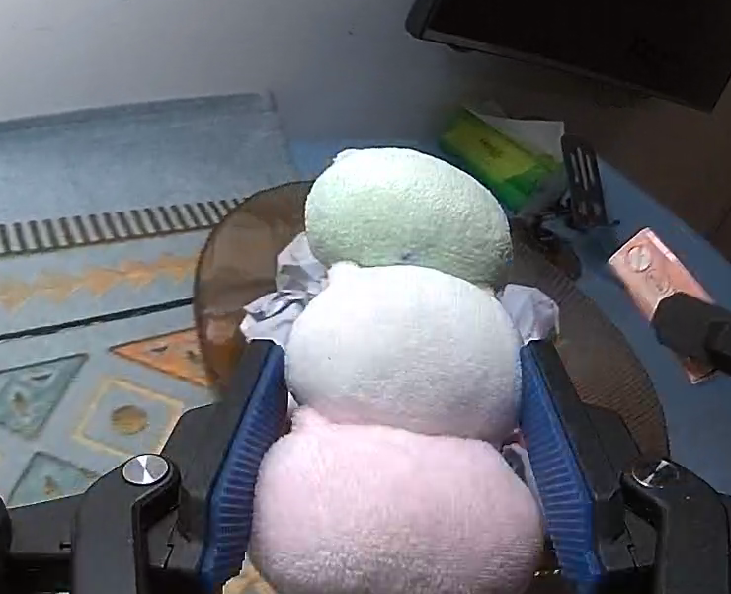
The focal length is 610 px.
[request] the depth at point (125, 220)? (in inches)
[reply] 14.7
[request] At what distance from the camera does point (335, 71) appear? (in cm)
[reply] 52.0
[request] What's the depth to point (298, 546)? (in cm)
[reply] 8.8
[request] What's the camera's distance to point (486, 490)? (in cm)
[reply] 9.5
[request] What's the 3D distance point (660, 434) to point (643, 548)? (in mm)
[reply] 272
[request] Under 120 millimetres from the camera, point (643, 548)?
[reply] yes
